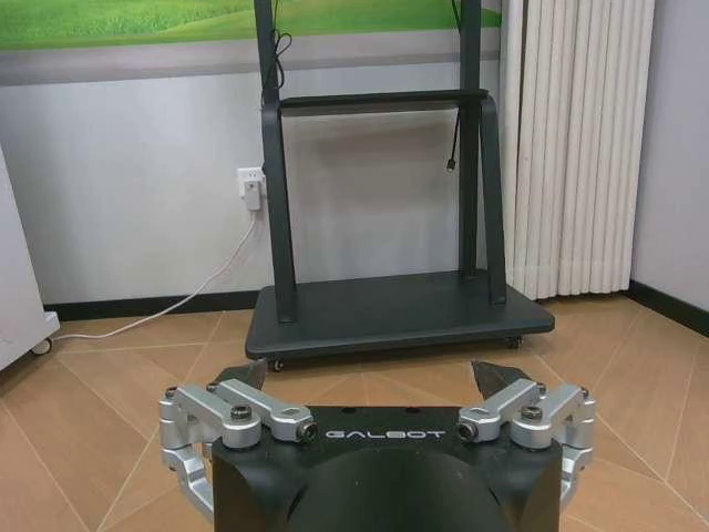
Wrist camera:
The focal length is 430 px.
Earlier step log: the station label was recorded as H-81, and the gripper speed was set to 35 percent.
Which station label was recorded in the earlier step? The recorded station label was H-81.
Could you work out the distance between pixel (151, 348) and the TV stand seen at (388, 311)? About 63.0 cm.
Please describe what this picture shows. The picture shows a dark wheeled stand with a shelf in front of a pale wall, beside a cream curtain on a tan tiled floor, with a black and silver robotic gripper in the foreground.
So how far away from us is pixel (357, 79) in this picture? 121.4 cm, roughly.
Is pixel (104, 34) at less than 200 cm from the camera? (Y/N) Y
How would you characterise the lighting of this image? The scene is evenly and adequately lit.
Compare the depth of pixel (33, 223) and the TV stand seen at (388, 311); which is closer to the camera? The TV stand seen at (388, 311), by the look of it.
